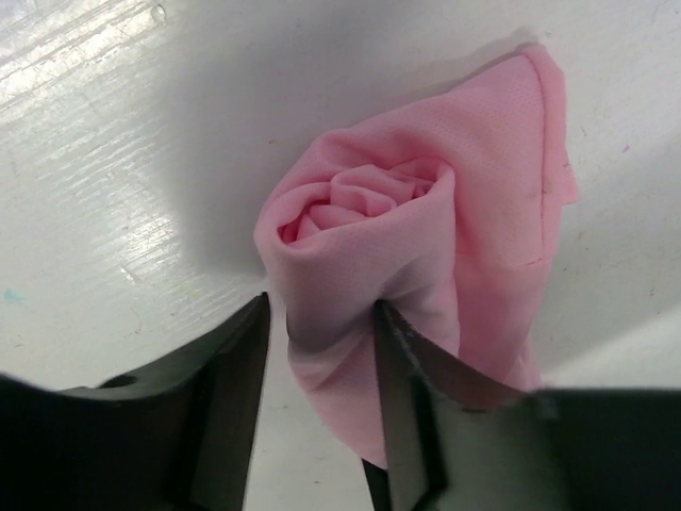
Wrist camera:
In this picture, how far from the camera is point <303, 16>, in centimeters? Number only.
11.7

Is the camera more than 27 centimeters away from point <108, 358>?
No.

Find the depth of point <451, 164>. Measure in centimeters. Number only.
13.2

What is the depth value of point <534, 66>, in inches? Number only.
5.1

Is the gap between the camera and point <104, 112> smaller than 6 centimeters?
No.

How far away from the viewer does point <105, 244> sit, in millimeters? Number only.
138

